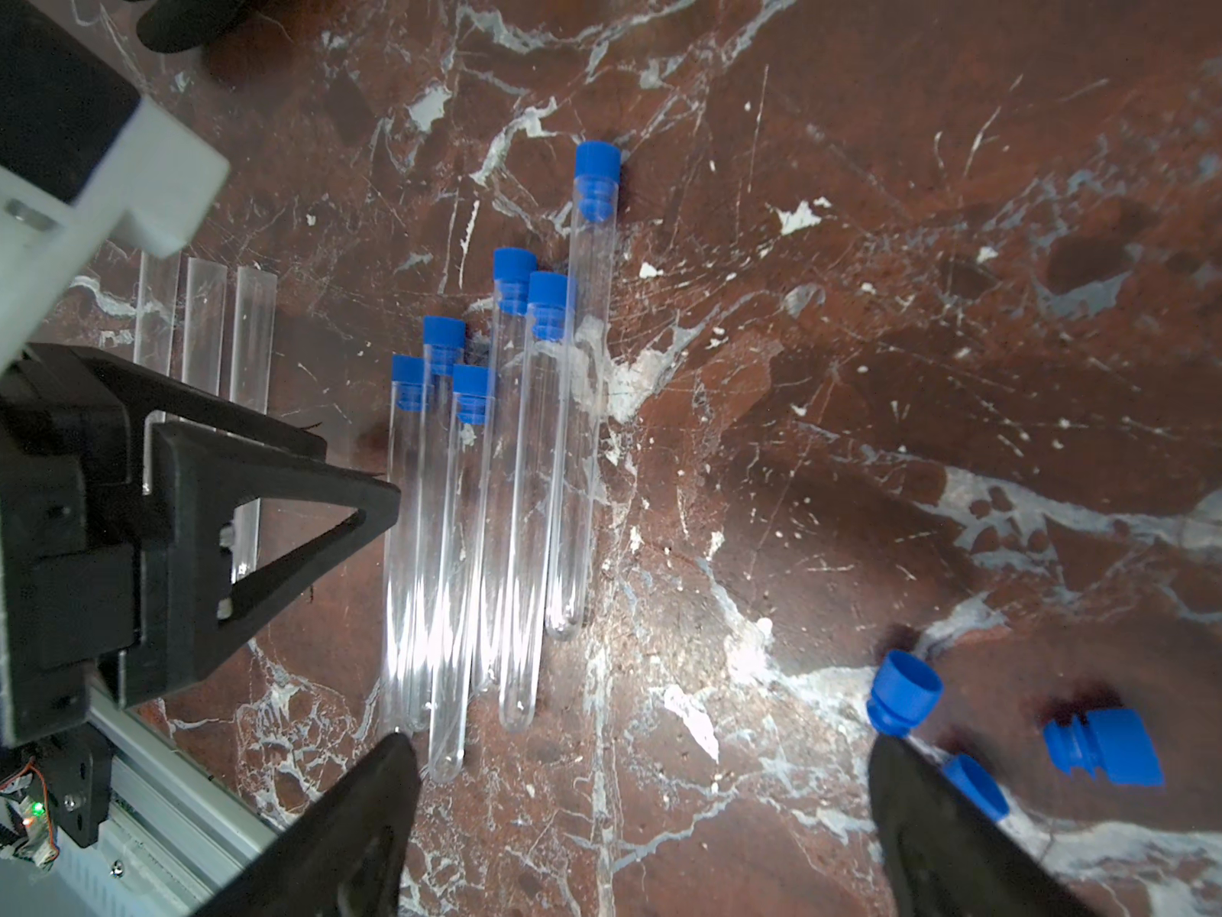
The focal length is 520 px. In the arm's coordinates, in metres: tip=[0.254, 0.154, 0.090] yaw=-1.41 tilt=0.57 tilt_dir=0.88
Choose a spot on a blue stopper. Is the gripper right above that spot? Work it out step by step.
Blue stopper: at (907, 689)
Going straight down, the gripper lands at: (738, 614)
Error right in the image ≈ 0.049 m
Error up in the image ≈ -0.009 m
Image right, in the arm's axes = (cos(yaw), sin(yaw)) = (cos(-1.41), sin(-1.41)) = (0.160, -0.987)
Image up, in the arm's axes = (-sin(yaw), cos(yaw)) = (0.987, 0.160)
Move = error right * image right + error up * image up = 0.049 * (0.160, -0.987) + (-0.009) * (0.987, 0.160) = (-0.001, -0.050) m
Goal = tip + move = (0.254, 0.154) + (-0.001, -0.050) = (0.253, 0.104) m
Length of the move = sqrt((-0.001)^2 + (-0.050)^2) = 0.050 m
Lined up (within 0.02 m)? 0.050 >= 0.02, so no
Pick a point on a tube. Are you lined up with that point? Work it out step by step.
Tube: at (596, 157)
Going straight down, the gripper lands at: (738, 614)
Error right in the image ≈ -0.046 m
Error up in the image ≈ 0.139 m
Image right, in the arm's axes = (cos(yaw), sin(yaw)) = (cos(-1.41), sin(-1.41)) = (0.160, -0.987)
Image up, in the arm's axes = (-sin(yaw), cos(yaw)) = (0.987, 0.160)
Move = error right * image right + error up * image up = -0.046 * (0.160, -0.987) + 0.139 * (0.987, 0.160) = (0.130, 0.068) m
Goal = tip + move = (0.254, 0.154) + (0.130, 0.068) = (0.384, 0.222) m
Length of the move = sqrt(0.130^2 + 0.068^2) = 0.147 m
Lined up (within 0.02 m)? 0.147 >= 0.02, so no
